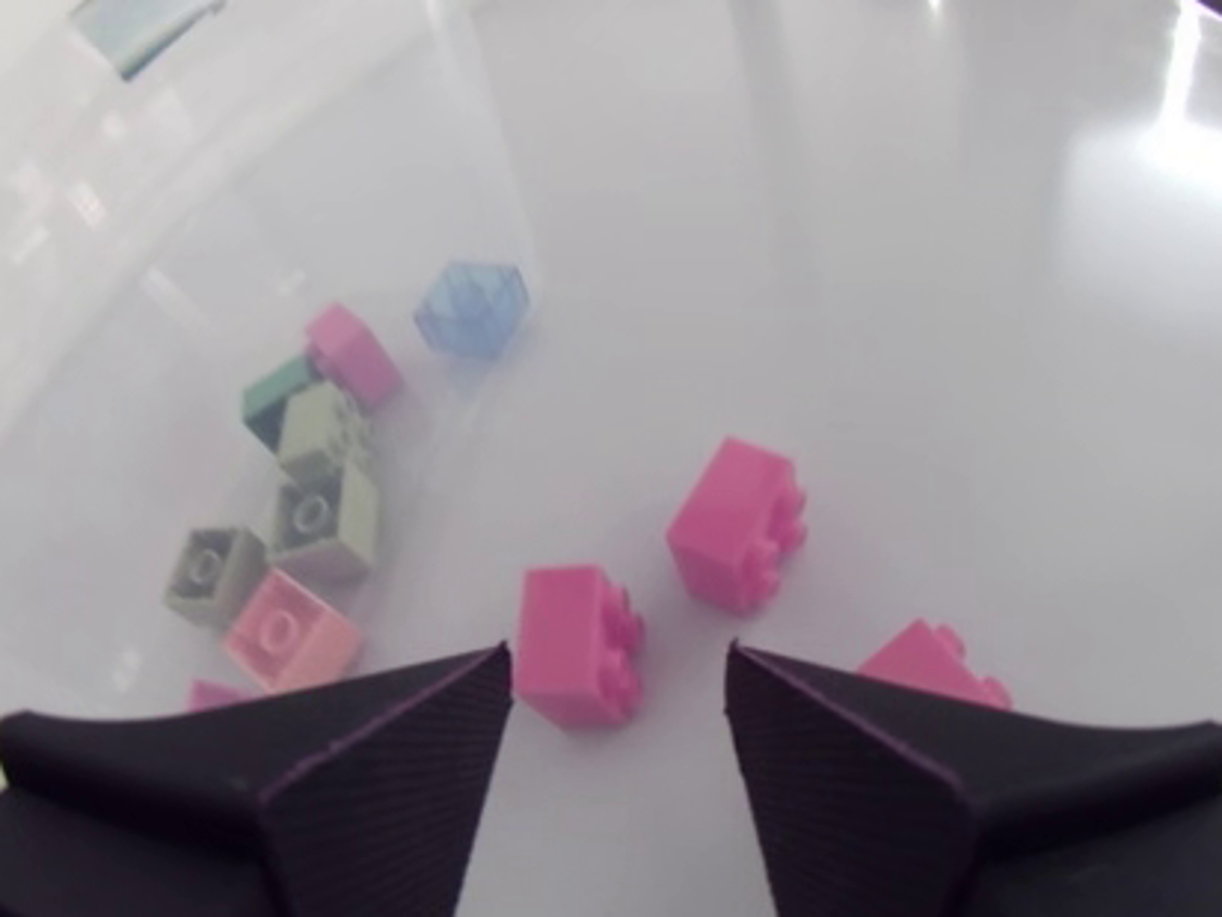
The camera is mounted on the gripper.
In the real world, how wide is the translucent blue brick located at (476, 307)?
1.6 inches

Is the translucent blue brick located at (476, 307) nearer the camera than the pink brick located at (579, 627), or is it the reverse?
the pink brick

